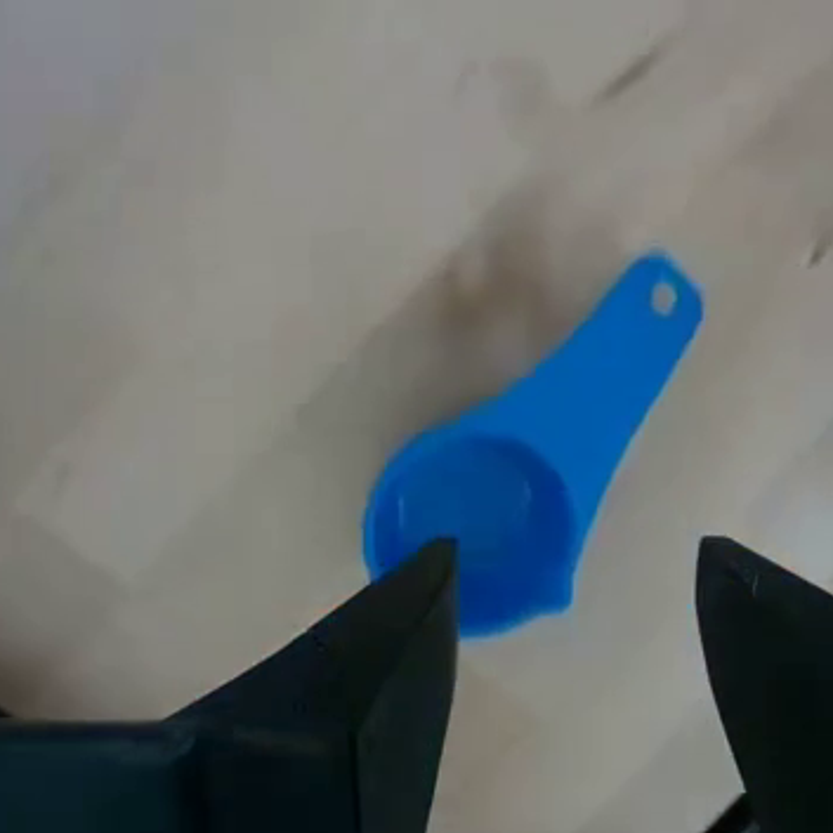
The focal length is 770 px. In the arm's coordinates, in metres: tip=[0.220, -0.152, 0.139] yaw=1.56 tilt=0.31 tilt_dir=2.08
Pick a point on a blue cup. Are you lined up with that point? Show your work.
Blue cup: at (499, 494)
Spot straight below the gripper: (438, 426)
Gap right in the picture ≈ 0.017 m
Gap up in the picture ≈ -0.022 m
Picture right, in the arm's axes = (cos(yaw), sin(yaw)) = (cos(1.56), sin(1.56)) = (0.011, 1.000)
Picture up, in the arm's axes = (-sin(yaw), cos(yaw)) = (-1.000, 0.011)
Move = gap right · picture right + gap up · picture up = 0.017 · (0.011, 1.000) + (-0.022) · (-1.000, 0.011) = (0.022, 0.017) m
Target = tip + move = (0.220, -0.152) + (0.022, 0.017) = (0.242, -0.135) m
Distance to move = √(0.022² + 0.017²) = 0.028 m
Lined up (within 0.02 m)? 0.028 ≥ 0.02, so no
